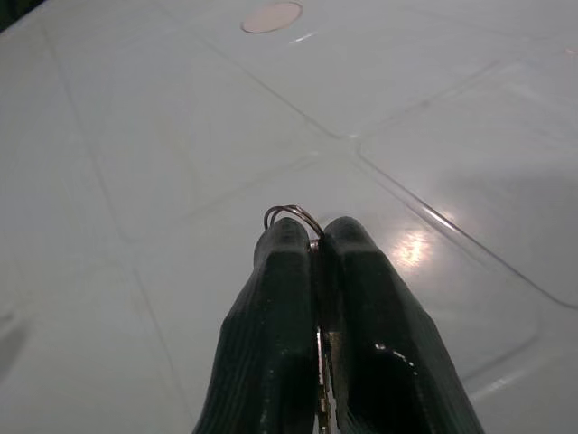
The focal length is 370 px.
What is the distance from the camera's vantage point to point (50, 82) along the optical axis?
0.299 m

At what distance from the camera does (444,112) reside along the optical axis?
162 mm

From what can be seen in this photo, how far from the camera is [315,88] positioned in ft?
0.652

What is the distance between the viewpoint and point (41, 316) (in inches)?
5.74

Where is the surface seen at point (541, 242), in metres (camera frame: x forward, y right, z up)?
(0.113, 0.080, -0.010)

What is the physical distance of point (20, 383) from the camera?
12.9 centimetres

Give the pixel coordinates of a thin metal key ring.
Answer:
(291, 214)

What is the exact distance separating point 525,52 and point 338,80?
9.1 centimetres

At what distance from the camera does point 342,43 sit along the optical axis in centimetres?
22.1

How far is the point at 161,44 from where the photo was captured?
11.48 inches

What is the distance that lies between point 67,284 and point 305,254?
12.6 cm

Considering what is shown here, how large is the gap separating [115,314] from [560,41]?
234 mm

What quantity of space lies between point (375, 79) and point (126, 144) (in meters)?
0.144

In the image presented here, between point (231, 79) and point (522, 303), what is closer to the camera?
point (522, 303)

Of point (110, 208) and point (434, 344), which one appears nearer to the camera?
point (434, 344)

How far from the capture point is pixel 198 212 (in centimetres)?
16.0

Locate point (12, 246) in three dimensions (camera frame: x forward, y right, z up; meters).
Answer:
(0.178, -0.137, -0.017)

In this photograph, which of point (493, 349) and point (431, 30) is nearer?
point (493, 349)
